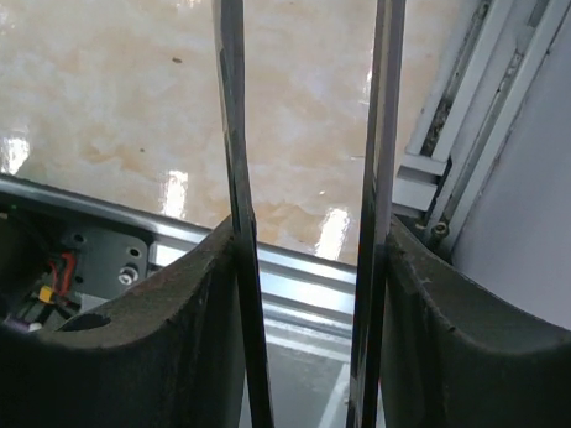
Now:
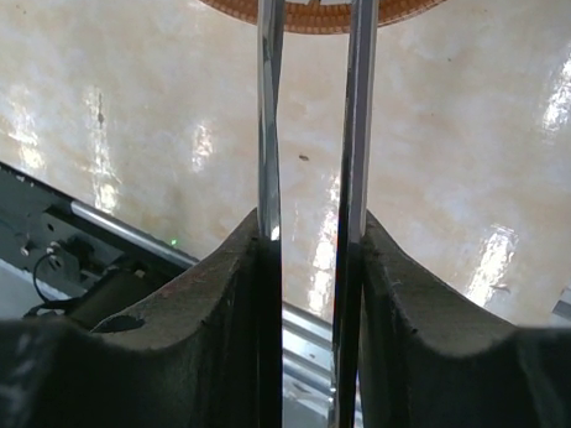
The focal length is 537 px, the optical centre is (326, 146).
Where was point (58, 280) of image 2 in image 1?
out of view
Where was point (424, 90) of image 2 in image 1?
out of view
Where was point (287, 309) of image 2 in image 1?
[167, 224]
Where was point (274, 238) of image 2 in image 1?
moved
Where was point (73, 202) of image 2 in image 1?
out of view
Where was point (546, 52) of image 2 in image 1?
out of view
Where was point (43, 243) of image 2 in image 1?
out of view
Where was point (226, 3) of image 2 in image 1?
out of view
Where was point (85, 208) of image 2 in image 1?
out of view
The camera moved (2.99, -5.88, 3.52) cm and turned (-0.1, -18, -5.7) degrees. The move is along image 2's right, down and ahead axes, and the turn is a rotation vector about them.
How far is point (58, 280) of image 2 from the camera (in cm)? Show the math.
Same point in image 1: out of view, so can't triangulate
Depth ≈ 44.7 cm
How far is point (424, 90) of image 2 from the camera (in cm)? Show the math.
Same point in image 1: out of view, so can't triangulate
Depth ≈ 23.4 cm
